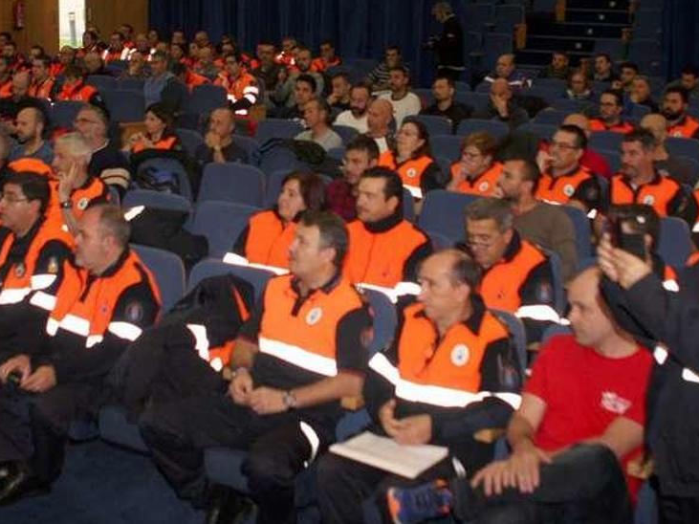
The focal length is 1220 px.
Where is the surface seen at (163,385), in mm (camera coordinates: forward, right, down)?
(4274, -649, 433)

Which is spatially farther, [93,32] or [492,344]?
[93,32]

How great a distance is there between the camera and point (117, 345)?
441 centimetres

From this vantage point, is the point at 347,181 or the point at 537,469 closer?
the point at 537,469

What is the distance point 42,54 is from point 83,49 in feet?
9.69

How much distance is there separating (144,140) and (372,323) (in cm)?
425

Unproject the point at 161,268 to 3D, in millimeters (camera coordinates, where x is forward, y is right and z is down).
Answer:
(4847, -748, 25)

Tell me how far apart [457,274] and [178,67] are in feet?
36.7

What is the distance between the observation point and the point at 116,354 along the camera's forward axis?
174 inches

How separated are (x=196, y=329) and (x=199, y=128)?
250 inches

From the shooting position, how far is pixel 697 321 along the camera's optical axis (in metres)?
2.80

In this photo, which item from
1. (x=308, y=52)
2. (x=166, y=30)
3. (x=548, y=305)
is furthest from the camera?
(x=166, y=30)

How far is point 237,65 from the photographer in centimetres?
1377

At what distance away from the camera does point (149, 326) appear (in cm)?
441

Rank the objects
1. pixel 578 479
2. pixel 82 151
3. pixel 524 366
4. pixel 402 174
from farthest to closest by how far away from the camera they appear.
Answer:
1. pixel 402 174
2. pixel 82 151
3. pixel 524 366
4. pixel 578 479

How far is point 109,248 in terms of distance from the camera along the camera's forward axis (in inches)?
175

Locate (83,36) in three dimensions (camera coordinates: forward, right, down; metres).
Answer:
(18.69, -4.07, -3.45)

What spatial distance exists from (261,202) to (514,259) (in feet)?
8.35

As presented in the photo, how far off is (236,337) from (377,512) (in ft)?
3.54

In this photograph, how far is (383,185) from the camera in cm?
517

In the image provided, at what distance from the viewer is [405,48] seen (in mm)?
17730

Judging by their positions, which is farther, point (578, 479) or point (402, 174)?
point (402, 174)

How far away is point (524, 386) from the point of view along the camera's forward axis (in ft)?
12.1
